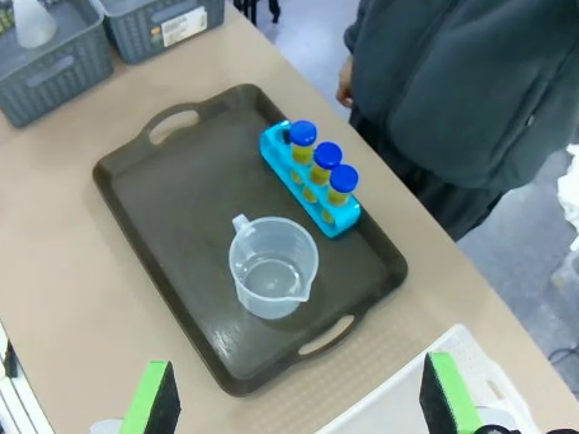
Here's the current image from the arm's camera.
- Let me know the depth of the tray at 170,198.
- That's 25.1 inches.
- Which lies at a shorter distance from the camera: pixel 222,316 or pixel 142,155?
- That's pixel 222,316.
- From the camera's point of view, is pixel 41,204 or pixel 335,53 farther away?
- pixel 335,53
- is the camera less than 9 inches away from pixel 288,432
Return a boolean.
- false
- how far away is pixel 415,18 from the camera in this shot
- I'd estimate 22.7 inches.
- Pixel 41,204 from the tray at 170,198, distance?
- Straight line: 8.1 inches.
